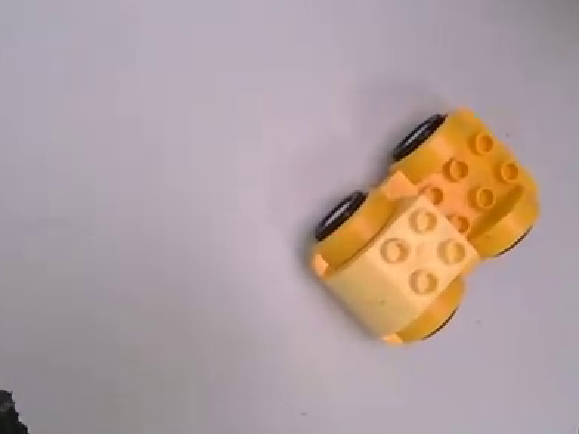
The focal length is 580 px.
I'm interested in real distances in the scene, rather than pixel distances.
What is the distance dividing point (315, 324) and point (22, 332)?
11.6 cm

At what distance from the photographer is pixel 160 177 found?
23.7 centimetres

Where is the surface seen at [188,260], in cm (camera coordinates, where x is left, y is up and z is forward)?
(4.1, -1.8, 23.7)

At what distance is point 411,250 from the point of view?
0.699ft

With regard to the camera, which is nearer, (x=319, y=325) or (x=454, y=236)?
(x=454, y=236)

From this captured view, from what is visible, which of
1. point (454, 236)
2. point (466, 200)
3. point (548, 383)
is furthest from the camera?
point (548, 383)

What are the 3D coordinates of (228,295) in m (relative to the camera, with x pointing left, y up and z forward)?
(0.025, -0.033, 0.239)

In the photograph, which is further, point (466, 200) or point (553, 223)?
point (553, 223)

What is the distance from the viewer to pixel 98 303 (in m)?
0.230

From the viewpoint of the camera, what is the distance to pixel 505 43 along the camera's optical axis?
0.268m

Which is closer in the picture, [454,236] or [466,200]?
[454,236]

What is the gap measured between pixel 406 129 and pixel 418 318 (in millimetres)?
86

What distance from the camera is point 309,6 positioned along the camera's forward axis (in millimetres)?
252

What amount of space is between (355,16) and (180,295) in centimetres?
14.3

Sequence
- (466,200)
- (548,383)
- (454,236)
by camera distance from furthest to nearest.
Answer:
(548,383) > (466,200) > (454,236)

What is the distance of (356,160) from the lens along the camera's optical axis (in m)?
0.252

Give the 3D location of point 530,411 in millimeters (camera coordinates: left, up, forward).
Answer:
(-110, -88, 259)

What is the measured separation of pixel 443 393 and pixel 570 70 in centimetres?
16.4

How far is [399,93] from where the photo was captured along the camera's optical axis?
0.844ft

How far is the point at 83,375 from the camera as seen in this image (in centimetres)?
22.7

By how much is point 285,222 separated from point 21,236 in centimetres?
10.5

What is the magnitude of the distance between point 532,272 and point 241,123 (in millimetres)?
148

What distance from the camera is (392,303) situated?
0.703ft
